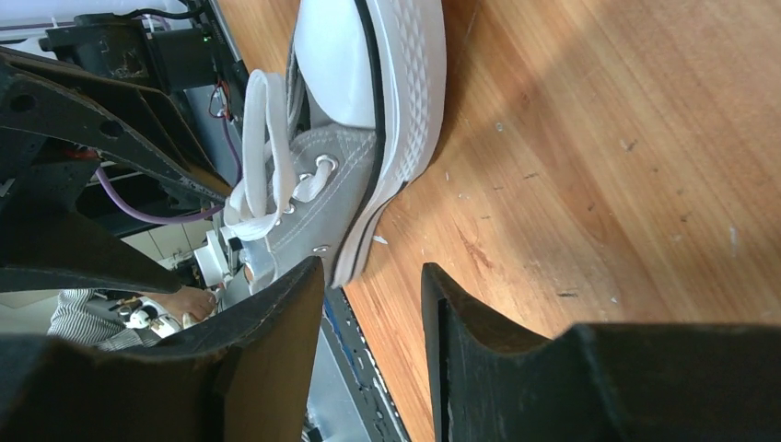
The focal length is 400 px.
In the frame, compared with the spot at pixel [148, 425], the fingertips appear higher.
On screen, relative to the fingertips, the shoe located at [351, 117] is higher.
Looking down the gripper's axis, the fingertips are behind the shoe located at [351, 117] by 0.050 metres.
